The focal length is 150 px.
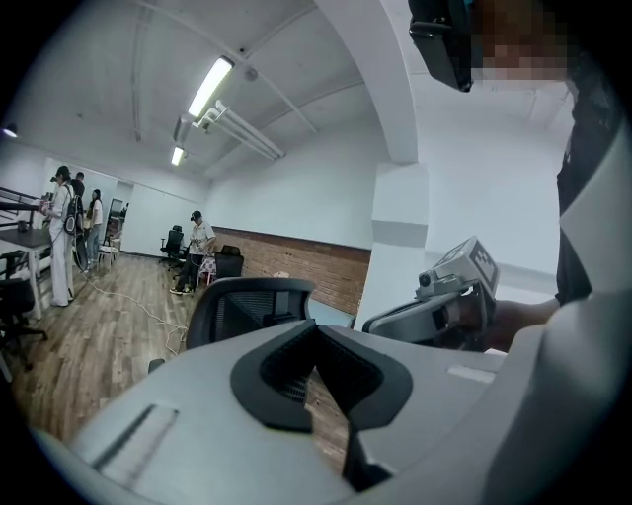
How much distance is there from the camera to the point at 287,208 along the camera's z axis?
208.0 cm

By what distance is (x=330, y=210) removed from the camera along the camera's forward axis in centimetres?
167.5

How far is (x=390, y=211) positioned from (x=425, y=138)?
3.326 ft

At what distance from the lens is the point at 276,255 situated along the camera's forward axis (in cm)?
222.0

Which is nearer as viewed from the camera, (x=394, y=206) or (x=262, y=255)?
(x=394, y=206)

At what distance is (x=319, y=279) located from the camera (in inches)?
69.47

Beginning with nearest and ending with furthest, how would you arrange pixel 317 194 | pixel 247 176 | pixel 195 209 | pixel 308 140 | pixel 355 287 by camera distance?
pixel 355 287 < pixel 317 194 < pixel 308 140 < pixel 247 176 < pixel 195 209

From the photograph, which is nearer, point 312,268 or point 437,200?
point 437,200

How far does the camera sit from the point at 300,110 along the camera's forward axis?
169.9cm

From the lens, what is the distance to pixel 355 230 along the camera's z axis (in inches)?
57.95

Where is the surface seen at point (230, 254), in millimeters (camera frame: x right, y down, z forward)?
(-1553, 133, 2544)

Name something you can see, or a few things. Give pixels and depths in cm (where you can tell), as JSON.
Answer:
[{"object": "brick wall", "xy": [317, 272], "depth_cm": 179.4}, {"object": "white column", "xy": [395, 247], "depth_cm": 117.3}, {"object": "black mesh-backed office chair", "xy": [247, 304]}]

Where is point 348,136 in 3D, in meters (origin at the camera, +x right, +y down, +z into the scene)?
(0.447, -1.492, 1.701)

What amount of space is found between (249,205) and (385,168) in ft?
8.130

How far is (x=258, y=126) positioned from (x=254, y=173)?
3.174 feet

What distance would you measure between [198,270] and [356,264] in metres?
2.849

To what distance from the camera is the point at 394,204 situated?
107.3cm

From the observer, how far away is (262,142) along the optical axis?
6.970ft
